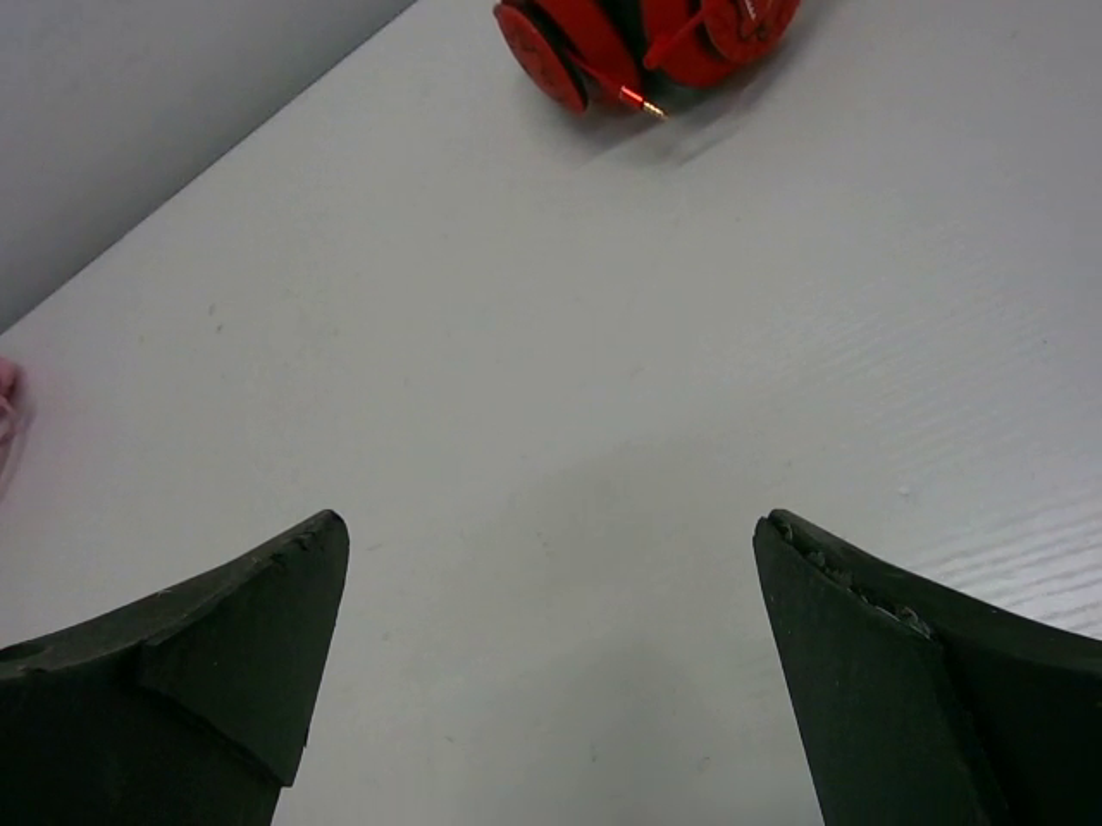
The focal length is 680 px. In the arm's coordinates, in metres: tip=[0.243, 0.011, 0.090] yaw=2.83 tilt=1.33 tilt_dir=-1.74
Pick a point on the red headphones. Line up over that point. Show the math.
Red headphones: at (582, 50)
Where the gripper would land: (711, 602)
Error right in the image ~ -0.013 m
Error up in the image ~ 0.228 m
Image right, in the arm's axes = (cos(yaw), sin(yaw)) = (cos(2.83), sin(2.83)) = (-0.952, 0.307)
Image up, in the arm's axes = (-sin(yaw), cos(yaw)) = (-0.307, -0.952)
Move = error right * image right + error up * image up = -0.013 * (-0.952, 0.307) + 0.228 * (-0.307, -0.952) = (-0.058, -0.221) m
Target = tip + move = (0.243, 0.011) + (-0.058, -0.221) = (0.185, -0.210) m
Distance to move = sqrt((-0.058)**2 + (-0.221)**2) = 0.228 m
Already lined up (within 0.02 m)? 0.228 >= 0.02, so no
